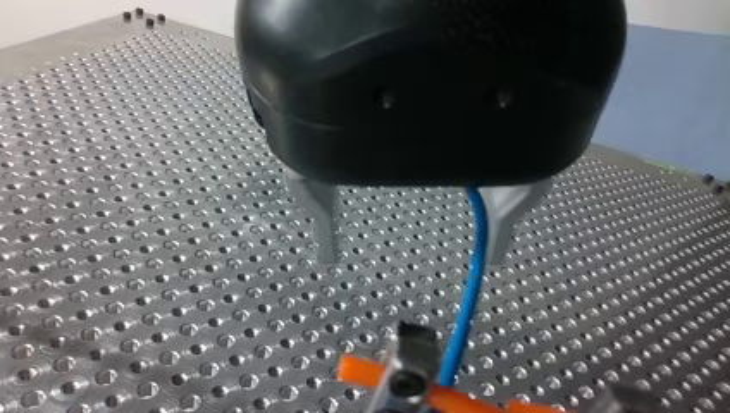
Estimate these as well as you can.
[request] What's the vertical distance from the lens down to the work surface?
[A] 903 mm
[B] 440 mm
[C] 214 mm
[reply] C
